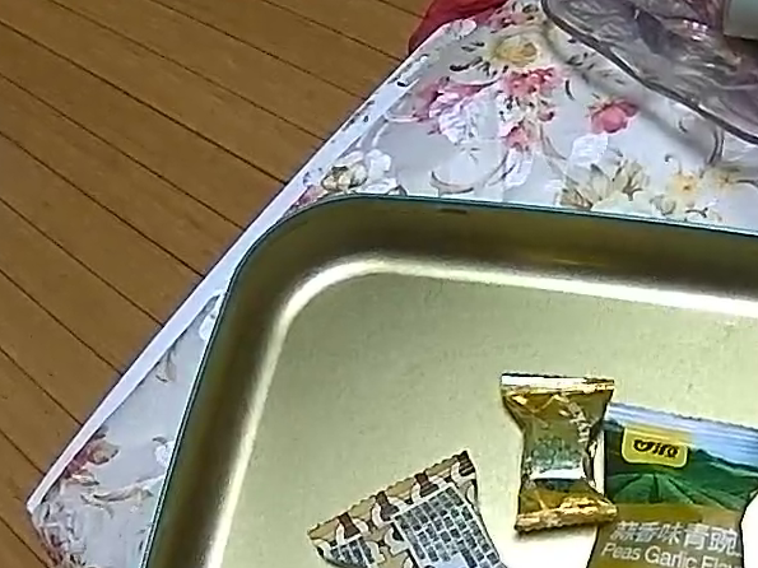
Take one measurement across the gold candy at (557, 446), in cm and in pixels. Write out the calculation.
True size ≈ 4.6 cm
Edge pixels: (556, 532), (558, 377)
Apparent size = √((558 - 556)² + (532 - 377)²) = 155 px
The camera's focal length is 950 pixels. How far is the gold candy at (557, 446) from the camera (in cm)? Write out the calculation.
Distance = focal length × true size / apparent size = 950 × 4.6 / 155 = 28.2 cm
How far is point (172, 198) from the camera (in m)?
0.693
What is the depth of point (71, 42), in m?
0.772
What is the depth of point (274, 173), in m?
0.694
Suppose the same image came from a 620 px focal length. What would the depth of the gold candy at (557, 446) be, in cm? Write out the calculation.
Distance = focal length × true size / apparent size = 620 × 4.6 / 155 = 18.4 cm
